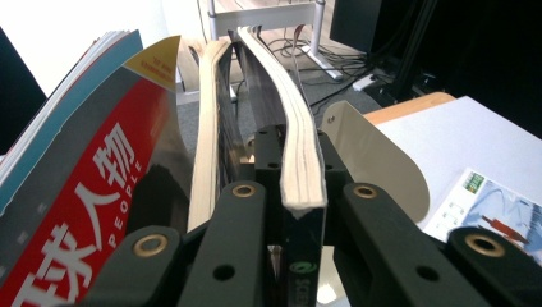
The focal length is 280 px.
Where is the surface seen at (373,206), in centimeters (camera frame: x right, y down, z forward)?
(2.6, 1.3, 6.9)

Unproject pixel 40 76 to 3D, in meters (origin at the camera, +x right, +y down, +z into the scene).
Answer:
(-1.127, -0.376, 1.349)

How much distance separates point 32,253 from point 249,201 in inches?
3.18

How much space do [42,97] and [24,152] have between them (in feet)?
3.877

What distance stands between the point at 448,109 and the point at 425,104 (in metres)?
0.048

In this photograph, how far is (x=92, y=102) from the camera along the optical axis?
0.417 feet

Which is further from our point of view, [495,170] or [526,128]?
[526,128]

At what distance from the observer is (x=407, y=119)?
557mm

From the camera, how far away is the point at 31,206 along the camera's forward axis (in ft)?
0.308

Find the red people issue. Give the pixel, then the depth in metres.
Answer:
(82, 192), 0.118 metres

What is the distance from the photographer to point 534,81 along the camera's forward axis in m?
1.190

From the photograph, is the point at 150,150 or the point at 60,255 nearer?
the point at 60,255

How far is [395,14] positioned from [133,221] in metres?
1.898

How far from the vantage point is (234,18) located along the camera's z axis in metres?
1.726

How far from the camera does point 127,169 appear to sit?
0.154 metres

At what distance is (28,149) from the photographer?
0.103 meters

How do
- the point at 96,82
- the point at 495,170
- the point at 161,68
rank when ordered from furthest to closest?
the point at 495,170
the point at 161,68
the point at 96,82

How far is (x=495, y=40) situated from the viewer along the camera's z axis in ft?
4.148
